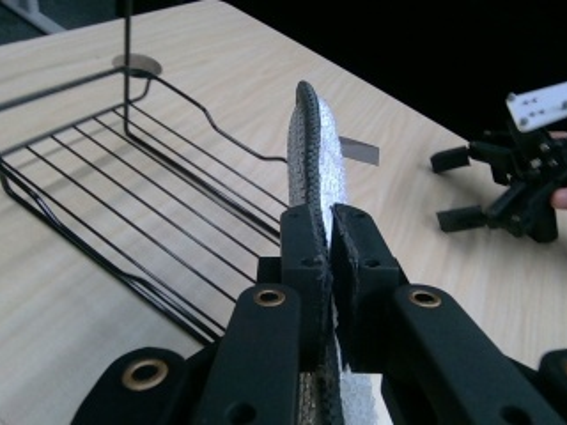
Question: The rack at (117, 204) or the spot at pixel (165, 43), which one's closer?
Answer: rack at (117, 204)

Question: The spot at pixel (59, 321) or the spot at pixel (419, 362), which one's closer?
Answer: spot at pixel (419, 362)

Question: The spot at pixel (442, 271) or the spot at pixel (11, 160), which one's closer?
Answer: spot at pixel (11, 160)

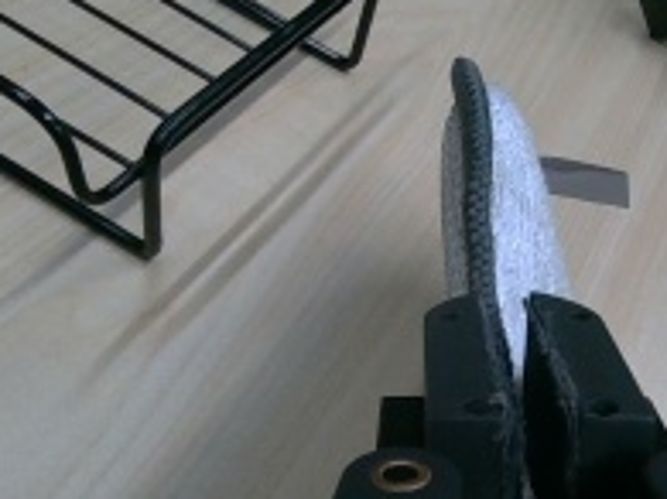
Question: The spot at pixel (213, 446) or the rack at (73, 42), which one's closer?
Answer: spot at pixel (213, 446)

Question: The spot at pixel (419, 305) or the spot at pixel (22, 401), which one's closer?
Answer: spot at pixel (22, 401)

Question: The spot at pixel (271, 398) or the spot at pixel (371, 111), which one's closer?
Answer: spot at pixel (271, 398)

